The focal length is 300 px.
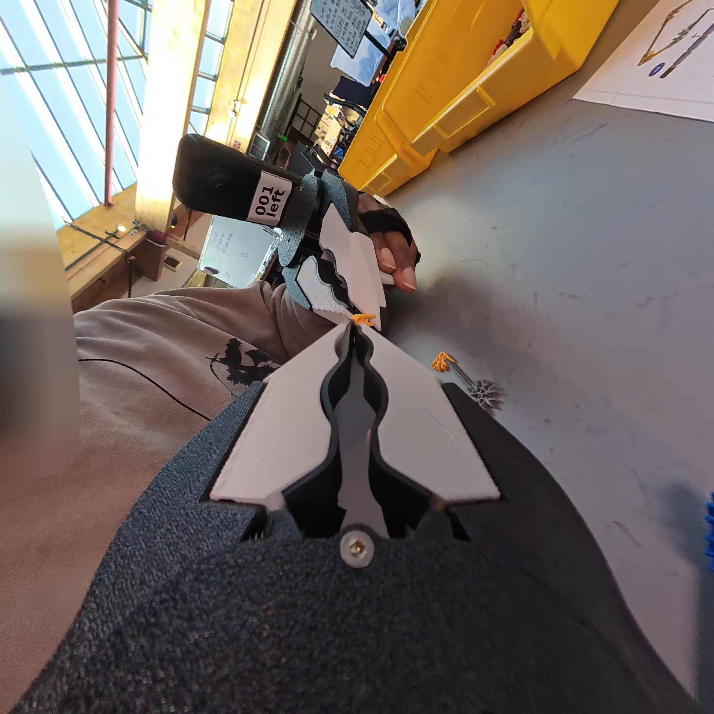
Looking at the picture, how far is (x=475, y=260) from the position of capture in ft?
0.793

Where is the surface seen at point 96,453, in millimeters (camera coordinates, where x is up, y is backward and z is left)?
(-76, -235, 204)

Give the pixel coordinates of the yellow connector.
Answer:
(364,319)

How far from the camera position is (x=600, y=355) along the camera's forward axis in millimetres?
131

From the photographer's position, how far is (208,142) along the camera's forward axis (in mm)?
189

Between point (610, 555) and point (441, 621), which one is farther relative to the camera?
point (610, 555)

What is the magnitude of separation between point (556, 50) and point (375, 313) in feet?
0.798

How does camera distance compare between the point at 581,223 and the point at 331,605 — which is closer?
the point at 331,605

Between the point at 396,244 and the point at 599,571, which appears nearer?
the point at 599,571

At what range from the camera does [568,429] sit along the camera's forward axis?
130 millimetres

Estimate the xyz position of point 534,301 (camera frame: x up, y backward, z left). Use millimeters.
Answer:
(32, -174, -103)

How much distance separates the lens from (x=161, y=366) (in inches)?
12.02

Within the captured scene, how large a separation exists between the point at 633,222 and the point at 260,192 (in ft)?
0.761

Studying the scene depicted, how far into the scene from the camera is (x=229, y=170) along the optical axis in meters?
0.206

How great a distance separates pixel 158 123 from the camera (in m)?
4.325

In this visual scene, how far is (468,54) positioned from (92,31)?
676.7 cm

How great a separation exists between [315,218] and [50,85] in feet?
21.611

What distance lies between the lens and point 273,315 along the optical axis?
446 millimetres
